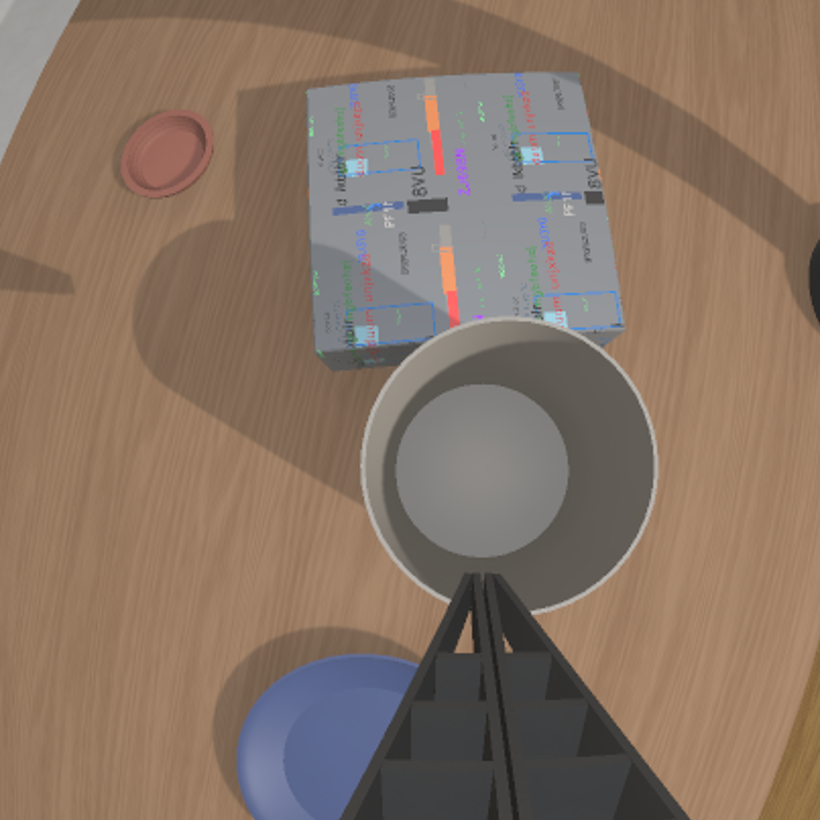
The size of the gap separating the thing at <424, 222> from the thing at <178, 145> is 5.8 centimetres.
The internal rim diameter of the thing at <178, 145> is 4.8 centimetres.
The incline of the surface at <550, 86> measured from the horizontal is 0 deg.
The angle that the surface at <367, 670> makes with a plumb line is 58 deg.
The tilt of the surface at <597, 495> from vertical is 1 deg.
